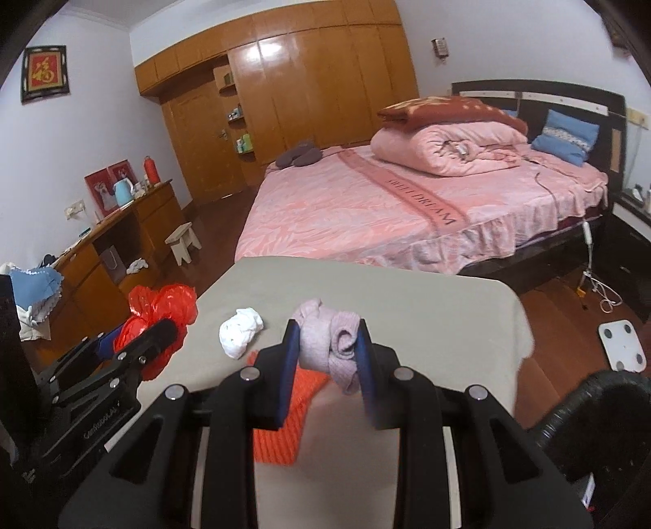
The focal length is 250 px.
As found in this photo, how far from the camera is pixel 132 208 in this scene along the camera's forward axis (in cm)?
147.8

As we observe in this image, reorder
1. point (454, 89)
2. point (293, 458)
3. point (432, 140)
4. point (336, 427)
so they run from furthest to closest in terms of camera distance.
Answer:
point (454, 89) > point (432, 140) > point (336, 427) > point (293, 458)

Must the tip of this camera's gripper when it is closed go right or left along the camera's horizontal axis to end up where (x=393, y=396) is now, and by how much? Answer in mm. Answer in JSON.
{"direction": "right", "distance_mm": 21}

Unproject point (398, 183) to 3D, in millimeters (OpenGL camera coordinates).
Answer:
(289, 332, -929)

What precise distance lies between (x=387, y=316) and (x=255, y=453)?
244mm

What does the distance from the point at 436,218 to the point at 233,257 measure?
157.0 cm

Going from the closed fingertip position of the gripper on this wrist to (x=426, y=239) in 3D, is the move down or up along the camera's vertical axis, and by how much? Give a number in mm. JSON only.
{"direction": "up", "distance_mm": 114}

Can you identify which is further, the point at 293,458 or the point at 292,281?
the point at 292,281

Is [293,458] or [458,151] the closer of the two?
[293,458]

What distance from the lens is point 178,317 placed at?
5.92 inches

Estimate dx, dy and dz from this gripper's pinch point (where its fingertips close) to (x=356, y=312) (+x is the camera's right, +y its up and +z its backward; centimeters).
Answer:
(4.2, -3.0, -22.7)

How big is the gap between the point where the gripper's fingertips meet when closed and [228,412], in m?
0.076

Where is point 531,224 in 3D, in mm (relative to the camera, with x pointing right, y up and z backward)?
(763, 156, -684)

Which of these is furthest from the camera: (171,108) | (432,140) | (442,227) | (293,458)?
(171,108)

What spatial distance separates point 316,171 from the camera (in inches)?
55.37

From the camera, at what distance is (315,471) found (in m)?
0.183

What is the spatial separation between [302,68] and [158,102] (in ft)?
7.408

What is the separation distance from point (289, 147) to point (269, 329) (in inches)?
116.66

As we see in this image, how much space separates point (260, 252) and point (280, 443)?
1.849ft

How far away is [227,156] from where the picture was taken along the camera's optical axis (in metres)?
3.203

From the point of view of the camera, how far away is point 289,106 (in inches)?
100.69

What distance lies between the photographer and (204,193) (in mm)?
3453

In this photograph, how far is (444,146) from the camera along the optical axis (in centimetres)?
85.9

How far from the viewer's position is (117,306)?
116.5cm

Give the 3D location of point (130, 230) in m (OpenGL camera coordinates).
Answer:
(-1.592, 0.292, -1.552)

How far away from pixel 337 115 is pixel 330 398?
10.408 feet

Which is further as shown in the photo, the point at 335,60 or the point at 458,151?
the point at 335,60
